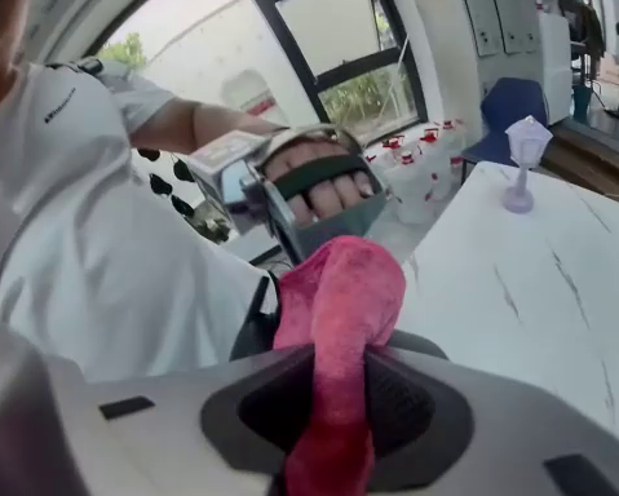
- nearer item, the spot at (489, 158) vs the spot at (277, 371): The spot at (277, 371).
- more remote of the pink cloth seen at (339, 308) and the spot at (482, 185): The spot at (482, 185).
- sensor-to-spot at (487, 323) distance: 20.5 cm.
